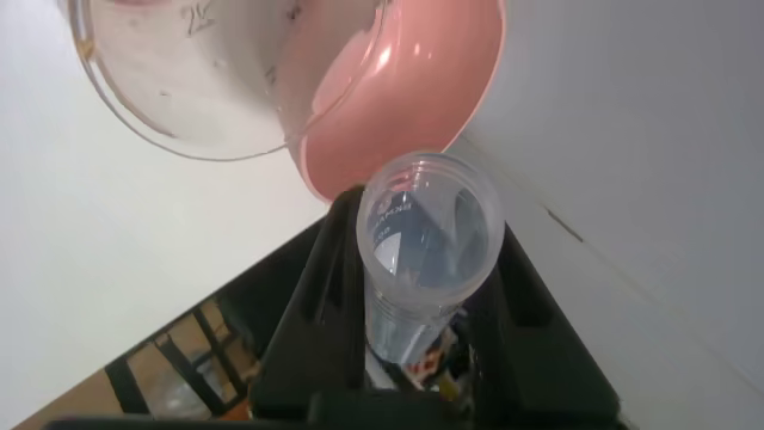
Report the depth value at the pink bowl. roughly 10.6 in
